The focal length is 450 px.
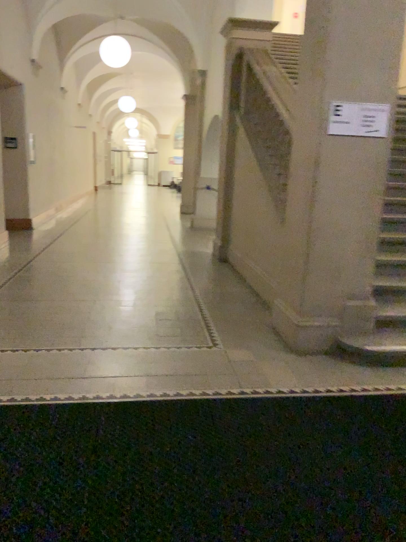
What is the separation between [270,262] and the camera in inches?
162

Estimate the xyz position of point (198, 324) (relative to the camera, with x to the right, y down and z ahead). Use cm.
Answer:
(-3, 51, 391)

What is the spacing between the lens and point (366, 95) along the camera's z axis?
3.11 metres

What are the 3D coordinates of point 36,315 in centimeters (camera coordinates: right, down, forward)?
(-146, 44, 394)

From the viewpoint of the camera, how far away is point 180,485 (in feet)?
6.42

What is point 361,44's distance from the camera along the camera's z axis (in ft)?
9.92

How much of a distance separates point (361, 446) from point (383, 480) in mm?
252

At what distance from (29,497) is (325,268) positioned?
2.40m

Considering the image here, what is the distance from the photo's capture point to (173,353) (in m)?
3.27

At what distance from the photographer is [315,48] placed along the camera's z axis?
121 inches

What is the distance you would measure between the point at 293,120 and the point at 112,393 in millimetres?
2374

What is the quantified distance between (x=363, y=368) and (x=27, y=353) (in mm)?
2388

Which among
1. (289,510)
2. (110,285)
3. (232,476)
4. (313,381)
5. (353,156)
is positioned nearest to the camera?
(289,510)

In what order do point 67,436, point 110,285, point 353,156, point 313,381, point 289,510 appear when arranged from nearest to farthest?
point 289,510 < point 67,436 < point 313,381 < point 353,156 < point 110,285

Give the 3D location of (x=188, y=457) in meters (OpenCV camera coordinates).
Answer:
(-0.07, 0.92, 2.14)

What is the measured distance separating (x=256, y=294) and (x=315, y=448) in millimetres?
2716

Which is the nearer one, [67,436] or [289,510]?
[289,510]

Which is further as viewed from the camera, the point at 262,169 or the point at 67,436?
the point at 262,169

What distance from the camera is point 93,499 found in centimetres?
184

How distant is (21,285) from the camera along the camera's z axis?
479cm

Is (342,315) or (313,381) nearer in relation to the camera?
(313,381)

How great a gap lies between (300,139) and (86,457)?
2.56 meters

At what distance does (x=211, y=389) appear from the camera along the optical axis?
9.14ft
